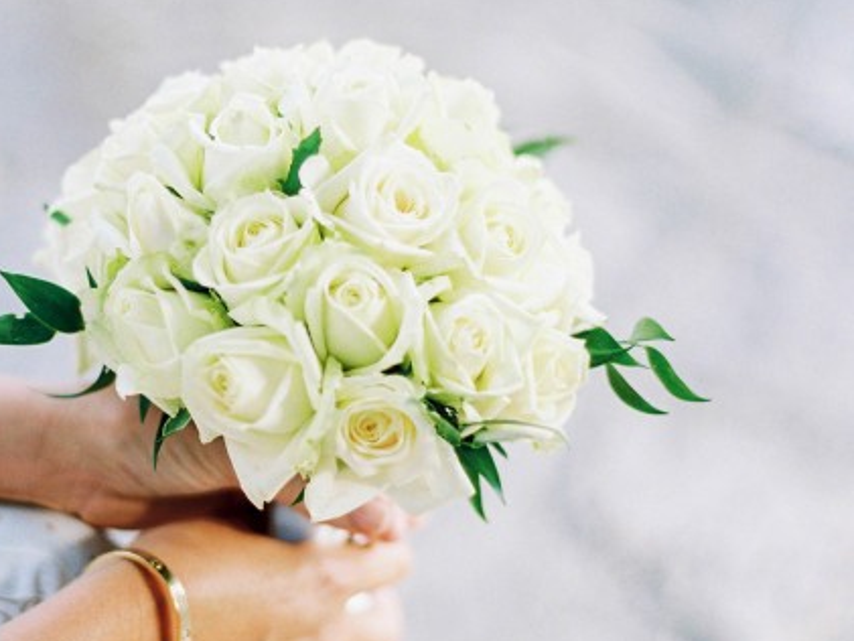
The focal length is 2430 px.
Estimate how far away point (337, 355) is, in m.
0.95
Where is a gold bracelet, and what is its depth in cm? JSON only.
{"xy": [171, 619], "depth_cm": 102.8}
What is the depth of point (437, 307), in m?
0.95
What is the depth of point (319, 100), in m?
0.99
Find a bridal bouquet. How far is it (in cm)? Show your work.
Pixel: (331, 278)
Edge pixels: (51, 205), (696, 400)
Apparent span = √((696 − 51)² + (400 − 205)²) = 674 px
True span ≈ 26.7 cm
Distance = focal length × true span / apparent span = 2430 × 26.7 / 674 = 96.3 cm
